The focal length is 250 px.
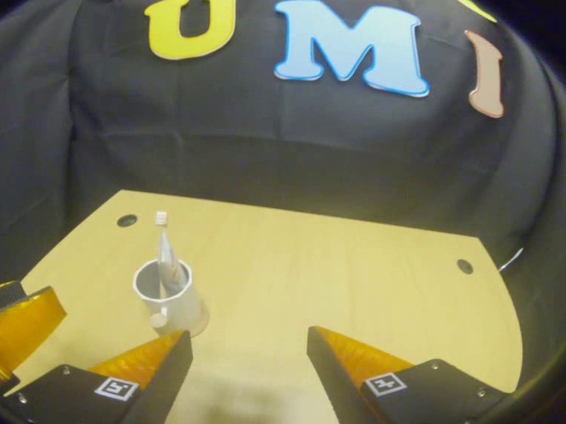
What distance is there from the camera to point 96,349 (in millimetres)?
213

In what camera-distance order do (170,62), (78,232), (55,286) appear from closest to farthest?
(55,286)
(78,232)
(170,62)

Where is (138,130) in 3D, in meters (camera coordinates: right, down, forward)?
(-0.428, -0.293, 0.597)

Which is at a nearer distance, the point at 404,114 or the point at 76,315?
the point at 76,315

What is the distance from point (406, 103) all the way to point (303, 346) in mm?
592

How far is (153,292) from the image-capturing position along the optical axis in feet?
0.851

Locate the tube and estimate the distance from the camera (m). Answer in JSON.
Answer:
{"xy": [168, 262], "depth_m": 0.231}

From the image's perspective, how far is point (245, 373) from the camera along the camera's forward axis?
246mm

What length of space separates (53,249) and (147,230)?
0.258m

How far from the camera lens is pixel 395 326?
330 millimetres

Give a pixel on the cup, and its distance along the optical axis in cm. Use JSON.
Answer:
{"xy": [171, 301], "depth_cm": 22.5}

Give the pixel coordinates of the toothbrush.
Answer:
(159, 219)

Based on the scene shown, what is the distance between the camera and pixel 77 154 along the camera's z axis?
0.586 m

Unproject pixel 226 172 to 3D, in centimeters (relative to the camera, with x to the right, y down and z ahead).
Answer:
(-15.3, -12.4, 64.1)

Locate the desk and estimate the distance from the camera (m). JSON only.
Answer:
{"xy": [339, 278], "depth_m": 0.426}

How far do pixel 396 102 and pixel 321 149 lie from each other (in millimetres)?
237

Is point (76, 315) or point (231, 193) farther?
point (231, 193)

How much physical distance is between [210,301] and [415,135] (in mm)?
595

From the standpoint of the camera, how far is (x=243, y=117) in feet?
1.826

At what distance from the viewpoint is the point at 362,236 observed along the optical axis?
549 millimetres

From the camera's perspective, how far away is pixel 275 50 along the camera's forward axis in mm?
456
